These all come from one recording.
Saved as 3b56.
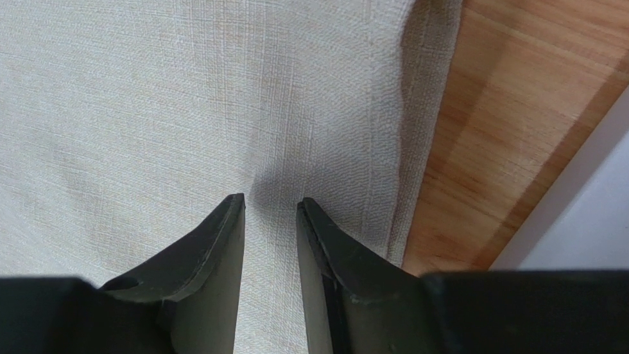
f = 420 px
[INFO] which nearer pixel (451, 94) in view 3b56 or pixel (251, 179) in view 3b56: Pixel (451, 94) in view 3b56
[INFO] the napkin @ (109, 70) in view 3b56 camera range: 6.5 inches
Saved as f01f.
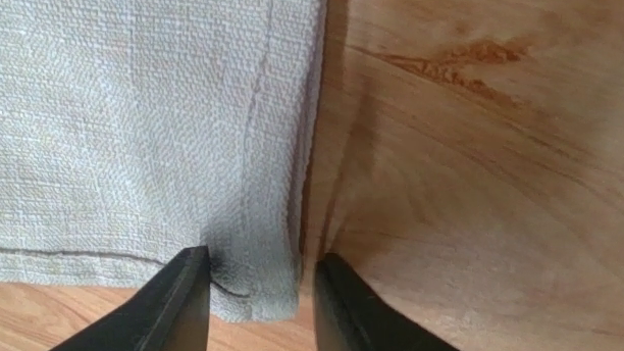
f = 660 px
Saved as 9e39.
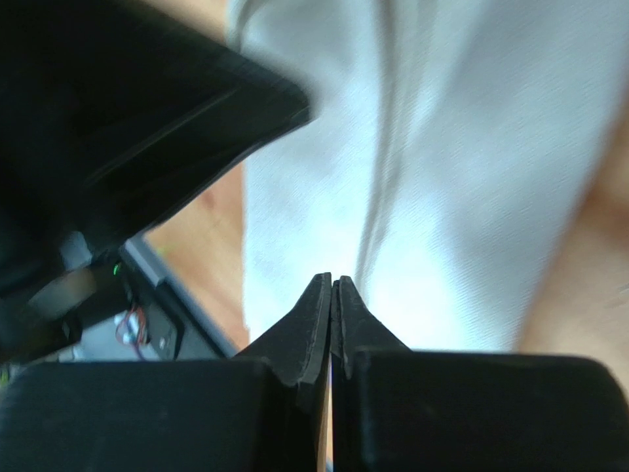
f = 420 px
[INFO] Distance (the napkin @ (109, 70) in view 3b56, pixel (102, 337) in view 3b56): 6.2 inches
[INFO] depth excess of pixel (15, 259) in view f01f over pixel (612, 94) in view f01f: 2.3 inches
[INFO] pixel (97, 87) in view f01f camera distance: 5.4 inches
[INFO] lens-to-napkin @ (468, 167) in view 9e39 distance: 6.3 inches
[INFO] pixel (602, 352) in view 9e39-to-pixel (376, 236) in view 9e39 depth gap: 2.3 inches
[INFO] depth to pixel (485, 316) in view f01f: 5.7 inches
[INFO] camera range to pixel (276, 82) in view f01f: 4.9 inches
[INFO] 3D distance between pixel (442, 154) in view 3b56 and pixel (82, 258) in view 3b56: 7.4 inches
